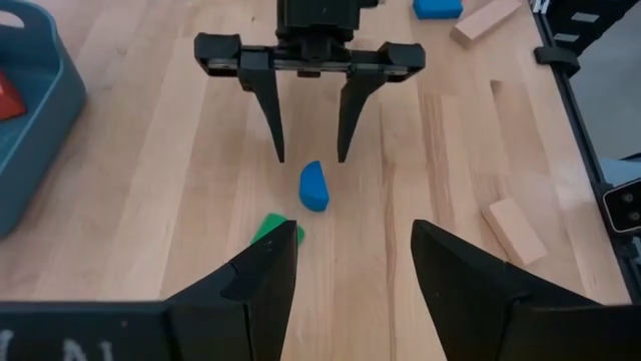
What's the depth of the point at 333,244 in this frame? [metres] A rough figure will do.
0.29 metres
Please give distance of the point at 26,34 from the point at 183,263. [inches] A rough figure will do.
10 inches
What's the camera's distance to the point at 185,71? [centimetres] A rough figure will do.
35 centimetres
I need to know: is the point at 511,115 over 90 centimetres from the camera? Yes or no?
no
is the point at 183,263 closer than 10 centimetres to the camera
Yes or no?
no
